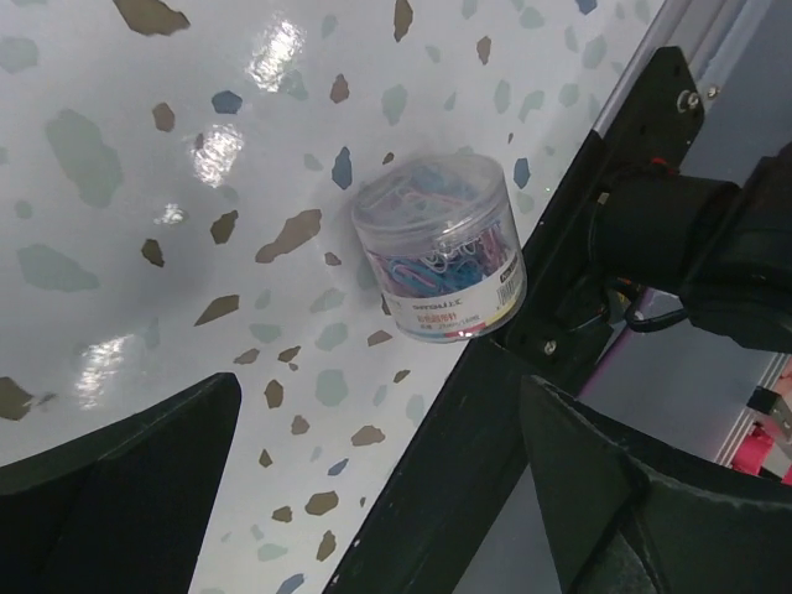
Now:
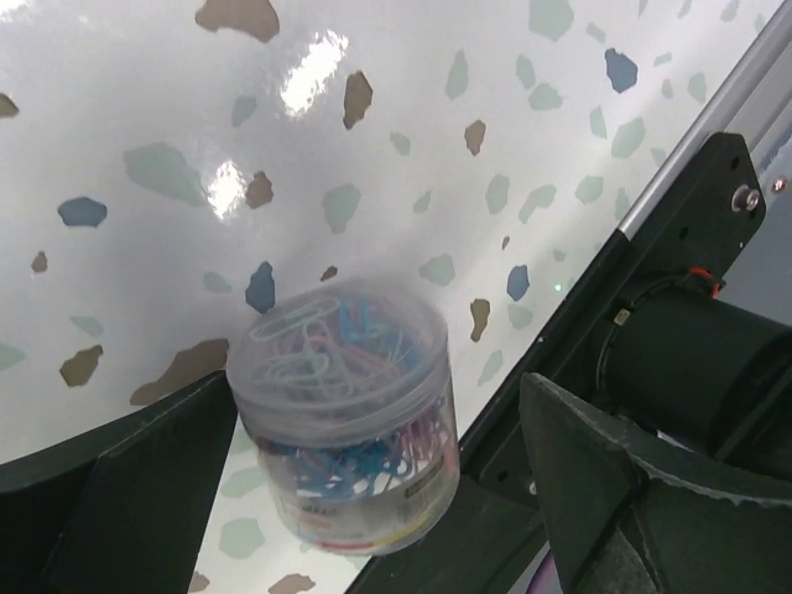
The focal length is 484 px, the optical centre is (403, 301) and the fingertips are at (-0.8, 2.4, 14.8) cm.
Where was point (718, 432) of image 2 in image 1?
[685, 263]
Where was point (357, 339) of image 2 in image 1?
[437, 188]
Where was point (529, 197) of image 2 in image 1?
[525, 100]
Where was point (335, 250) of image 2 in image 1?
[392, 139]
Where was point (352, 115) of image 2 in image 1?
[399, 31]
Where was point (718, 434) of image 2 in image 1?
[685, 265]
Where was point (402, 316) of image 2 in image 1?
[460, 171]
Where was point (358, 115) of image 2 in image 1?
[403, 31]
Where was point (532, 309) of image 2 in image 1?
[533, 197]
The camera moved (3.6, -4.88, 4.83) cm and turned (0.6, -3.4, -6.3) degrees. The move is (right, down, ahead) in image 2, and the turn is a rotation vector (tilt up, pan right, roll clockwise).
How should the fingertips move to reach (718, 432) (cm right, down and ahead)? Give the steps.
Match in image 1: (685, 263)
Lens distortion: small
With the camera's turn undone = (685, 263) rotated by (-0.6, 3.4, 6.3) degrees = (727, 301)
Parallax in y = 301 − 432 = -131 px
Pixels from centre = 301 − 301 = 0 px
Depth = (focal length × move down − pixels from centre × move ahead) / parallax = (484 × (-4.88) − 0 × 4.83) / (-131) = (-2361.92 − 0) / (-131) = -2361.92 / (-131) = 18.0 cm
Right of the camera ≈ 11.9 cm
Down from the camera ≈ 5.0 cm
Offset = (right, down, depth) − fingertips = (11.9, 5.0, 18.0) − (-0.8, 2.4, 14.8) = (12.7, 2.6, 3.2) cm
If I closed now, would that point be between the fingertips? no
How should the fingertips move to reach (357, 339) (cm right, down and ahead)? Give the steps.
Match in image 1: (437, 188)
Lens distortion: small
With the camera's turn undone = (437, 188) rotated by (-0.6, 3.4, 6.3) degrees = (478, 199)
Parallax in y = 199 − 339 = -140 px
Pixels from centre = 199 − 301 = -102 px
Depth = (focal length × move down − pixels from centre × move ahead) / parallax = (484 × (-4.88) − (-102) × 4.83) / (-140) = (-2361.92 − (-492.66)) / (-140) = -1869.26 / (-140) = 13.4 cm
Right of the camera = (x − centre x) × depth / focal length = (357 − 403) × 13.4 / 484 = -1.3 cm
Down from the camera = (y − centre y) × depth / focal length = (339 − 301) × 13.4 / 484 = 1.1 cm
Offset = (right, down, depth) − fingertips = (-1.3, 1.1, 13.4) − (-0.8, 2.4, 14.8) = (-0.5, -1.3, -1.4) cm
If I closed now, would that point be between the fingertips? no
